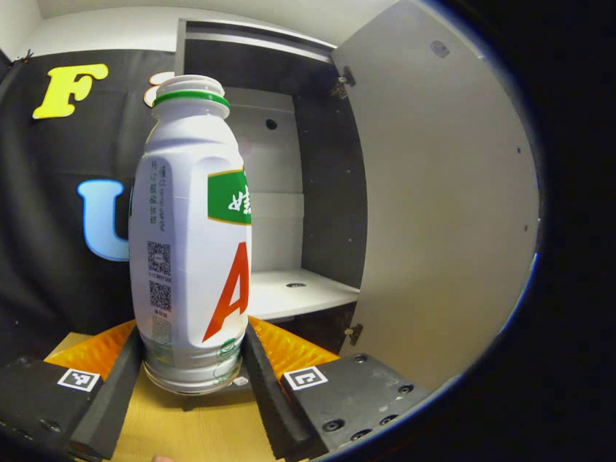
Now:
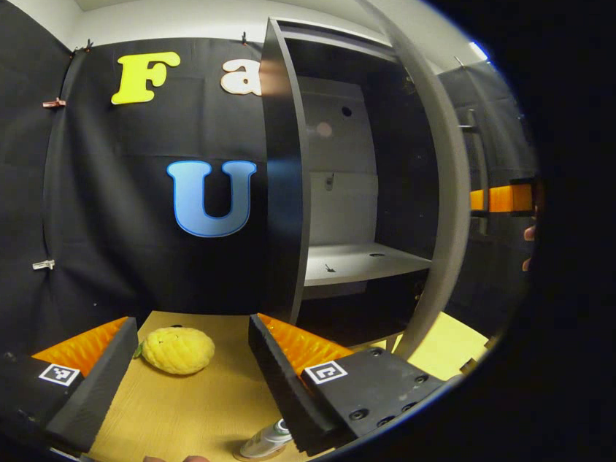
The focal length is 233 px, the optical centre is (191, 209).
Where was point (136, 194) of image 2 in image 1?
[46, 213]
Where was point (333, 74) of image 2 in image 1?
[259, 83]
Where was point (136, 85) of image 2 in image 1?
[59, 99]
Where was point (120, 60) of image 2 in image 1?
[50, 73]
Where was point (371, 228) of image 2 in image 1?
[296, 254]
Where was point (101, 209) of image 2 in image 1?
[14, 226]
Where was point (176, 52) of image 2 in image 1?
[106, 65]
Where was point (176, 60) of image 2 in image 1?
[103, 73]
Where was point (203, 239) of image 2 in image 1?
[113, 262]
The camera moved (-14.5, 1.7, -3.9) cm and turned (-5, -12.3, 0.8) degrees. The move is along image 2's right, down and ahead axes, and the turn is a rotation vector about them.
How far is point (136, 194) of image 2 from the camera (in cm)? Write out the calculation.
Match in image 1: (46, 213)
Lens distortion: too large to triangulate
Estimated depth ≈ 82.3 cm
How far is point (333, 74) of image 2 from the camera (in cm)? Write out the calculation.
Match in image 1: (259, 83)
Lens distortion: too large to triangulate
Estimated depth ≈ 52.6 cm
